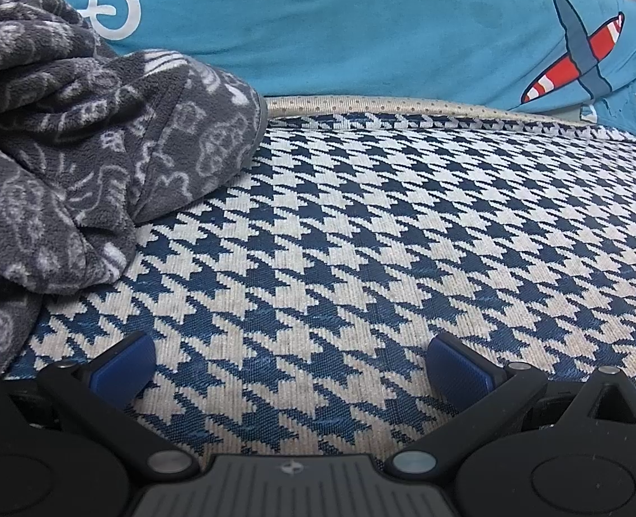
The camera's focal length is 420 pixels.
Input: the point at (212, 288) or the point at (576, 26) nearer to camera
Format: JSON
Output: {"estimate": "point at (212, 288)"}
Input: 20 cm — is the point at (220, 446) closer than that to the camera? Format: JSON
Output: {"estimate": true}
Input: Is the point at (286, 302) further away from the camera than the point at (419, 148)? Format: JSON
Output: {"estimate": false}
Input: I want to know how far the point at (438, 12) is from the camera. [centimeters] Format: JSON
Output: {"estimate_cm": 35.0}
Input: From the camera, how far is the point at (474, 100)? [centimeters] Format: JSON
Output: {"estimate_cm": 38.5}
